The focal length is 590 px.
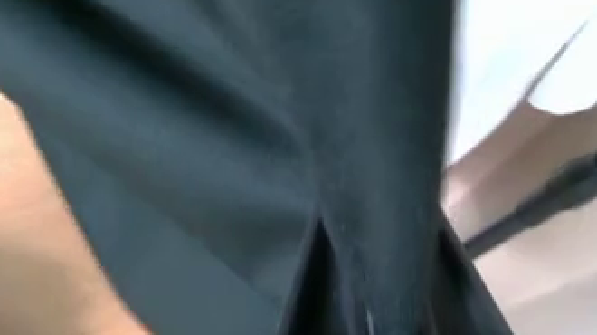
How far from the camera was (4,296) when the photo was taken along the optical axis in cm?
102.3

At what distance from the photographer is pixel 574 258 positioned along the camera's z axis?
76.9cm

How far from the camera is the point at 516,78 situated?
2.035 ft

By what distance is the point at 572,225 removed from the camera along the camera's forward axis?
2.375ft

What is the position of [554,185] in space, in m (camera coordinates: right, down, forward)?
(0.195, 0.013, 0.436)

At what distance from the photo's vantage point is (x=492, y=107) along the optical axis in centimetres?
67.0

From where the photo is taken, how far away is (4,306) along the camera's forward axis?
1015mm

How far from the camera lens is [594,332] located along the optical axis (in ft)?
2.373

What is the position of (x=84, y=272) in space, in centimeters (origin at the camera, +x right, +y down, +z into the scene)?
(-39.3, 19.3, 108.1)

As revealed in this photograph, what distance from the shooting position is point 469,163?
0.850m

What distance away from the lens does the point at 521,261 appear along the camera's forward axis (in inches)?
32.88

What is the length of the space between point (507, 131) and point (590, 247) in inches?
7.34

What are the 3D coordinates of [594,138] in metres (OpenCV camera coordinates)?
(0.327, -0.033, 0.632)
